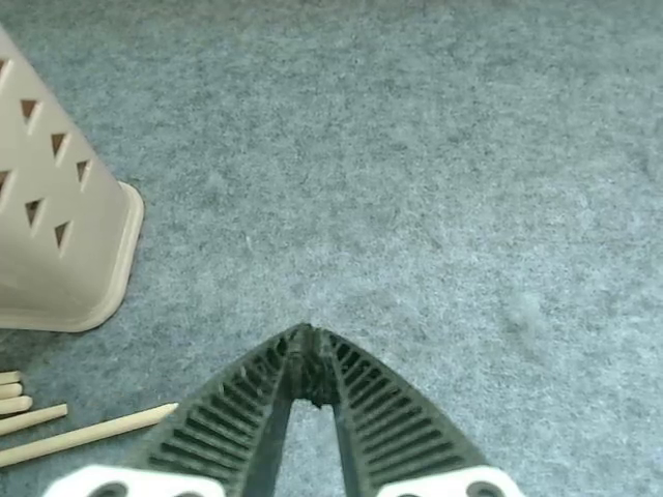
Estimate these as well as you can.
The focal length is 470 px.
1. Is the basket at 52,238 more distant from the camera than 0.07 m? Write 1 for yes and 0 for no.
1
